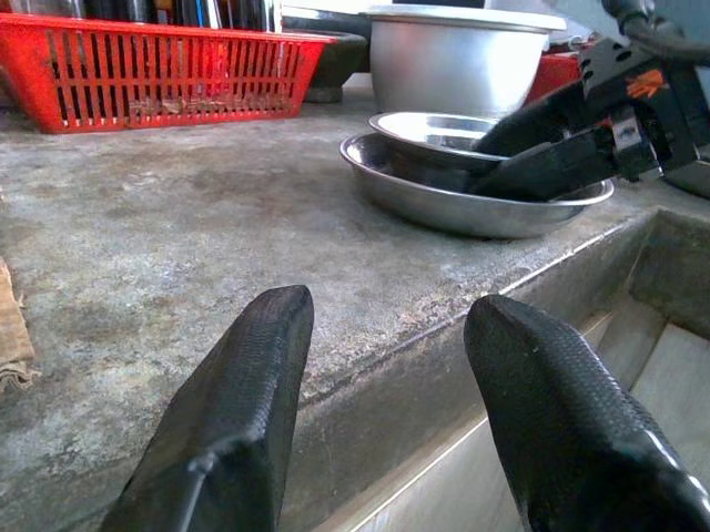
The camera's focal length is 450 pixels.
**Is the camera closer to the spot at pixel <75, 44> than to the spot at pixel <458, 412>? Return JSON.**
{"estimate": false}

**which is nearer, the spot at pixel <66, 77> or the spot at pixel <182, 329>
Return JSON.**
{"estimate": "spot at pixel <182, 329>"}

**How far away from the viewer does the spot at pixel <263, 166> sit in cm? A rough figure will do. Return JSON.**
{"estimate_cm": 33}

**I want to know how far the spot at pixel <434, 478> is from the camera. (in cm) A rough figure will do. Return JSON.**
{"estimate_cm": 24}

**What is the depth value of the spot at pixel <588, 60> in cm? A rough figure will do. Return JSON.**
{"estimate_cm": 22}

